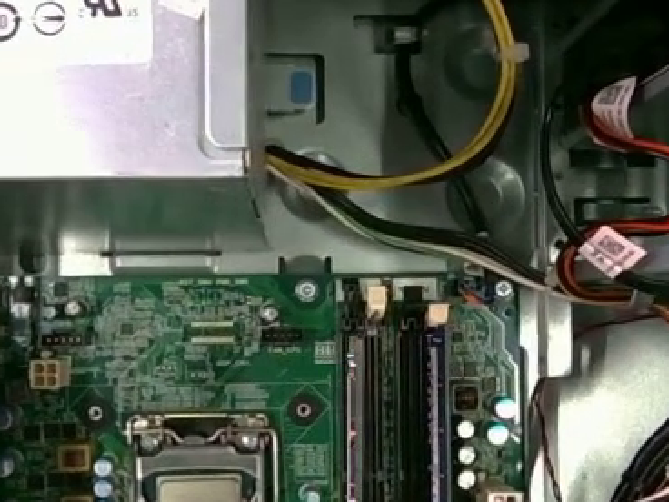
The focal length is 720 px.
What's the distance to the ram near 388,419 from the camera position, in inches? Use a full sentence. The estimated depth of the ram near 388,419 from the camera is 10.0 inches.
Identify whichever of the point at 77,348 and the point at 186,211 lies farther from the camera. Use a full sentence. Of the point at 77,348 and the point at 186,211, the one with the larger depth is the point at 77,348.
Which is farther away in this picture, the point at 609,50 or the point at 482,97? Use a full sentence. Looking at the point at 609,50 and the point at 482,97, the one further back is the point at 482,97.
